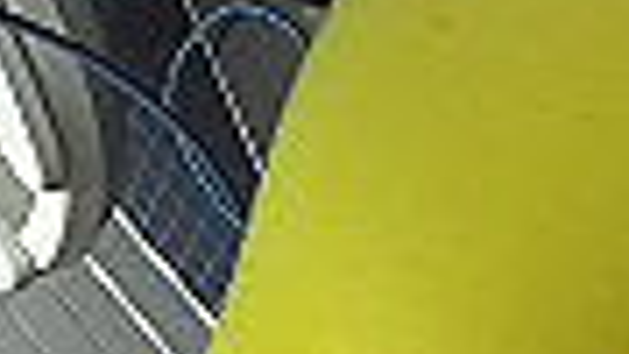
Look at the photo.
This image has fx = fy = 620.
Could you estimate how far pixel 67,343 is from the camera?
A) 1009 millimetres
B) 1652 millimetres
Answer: A)
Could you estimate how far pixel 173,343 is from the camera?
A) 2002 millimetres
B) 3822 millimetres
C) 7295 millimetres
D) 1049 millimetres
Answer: D)
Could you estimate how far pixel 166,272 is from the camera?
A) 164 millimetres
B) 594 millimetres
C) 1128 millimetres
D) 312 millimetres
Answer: C)
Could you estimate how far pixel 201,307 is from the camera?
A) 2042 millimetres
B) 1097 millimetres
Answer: B)
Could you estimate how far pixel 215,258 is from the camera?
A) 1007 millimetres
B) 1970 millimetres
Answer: A)
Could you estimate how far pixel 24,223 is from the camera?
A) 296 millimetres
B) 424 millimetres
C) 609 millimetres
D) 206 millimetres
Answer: C)
